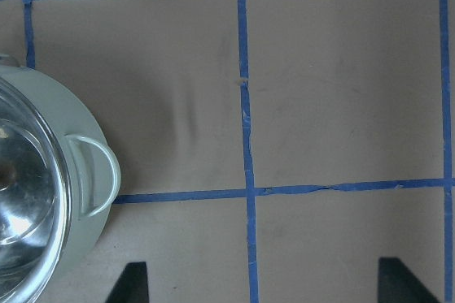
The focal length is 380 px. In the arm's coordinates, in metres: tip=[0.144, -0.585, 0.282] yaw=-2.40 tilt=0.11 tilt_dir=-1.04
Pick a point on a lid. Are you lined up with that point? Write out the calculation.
Lid: pixel (19, 183)
Where the gripper would land: (238, 184)
Offset right in the image ≈ -0.230 m
Offset up in the image ≈ 0.010 m
Image right, in the arm's axes = (cos(yaw), sin(yaw)) = (cos(-2.40), sin(-2.40)) = (-0.737, -0.675)
Image up, in the arm's axes = (-sin(yaw), cos(yaw)) = (0.675, -0.737)
Move = offset right · image right + offset up · image up = -0.230 · (-0.737, -0.675) + 0.010 · (0.675, -0.737) = (0.176, 0.148) m
New position = tip + move = (0.144, -0.585) + (0.176, 0.148) = (0.320, -0.437) m
Length of the move = √(0.176² + 0.148²) = 0.230 m
Lined up (within 0.02 m)? 0.230 ≥ 0.02, so no
